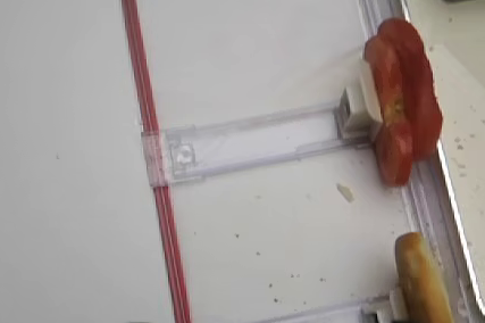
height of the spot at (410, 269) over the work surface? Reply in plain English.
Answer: Its height is 0.081 m.
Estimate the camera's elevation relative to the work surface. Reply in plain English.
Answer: It's 0.370 m up.
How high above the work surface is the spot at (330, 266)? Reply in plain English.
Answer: It's 0.000 m up.
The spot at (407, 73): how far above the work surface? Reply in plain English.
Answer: Its height is 0.061 m.
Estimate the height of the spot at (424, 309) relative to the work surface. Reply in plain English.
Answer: It's 0.089 m up.
